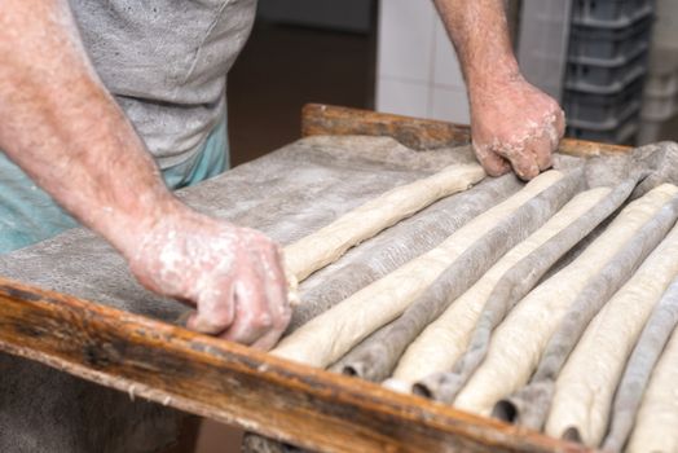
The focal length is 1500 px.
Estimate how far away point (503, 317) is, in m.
1.928
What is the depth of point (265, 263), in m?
1.775
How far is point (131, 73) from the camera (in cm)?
234.6
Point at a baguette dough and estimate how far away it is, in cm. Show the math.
Pixel: (393, 290)
Opposite edges: (285, 357), (562, 174)
Span in pixels = √((562 - 285)² + (357 - 174)²) = 332 px
Actual span ≈ 42.1 cm
Distance = focal length × actual span / span in pixels = 1500 × 42.1 / 332 = 190.2 cm
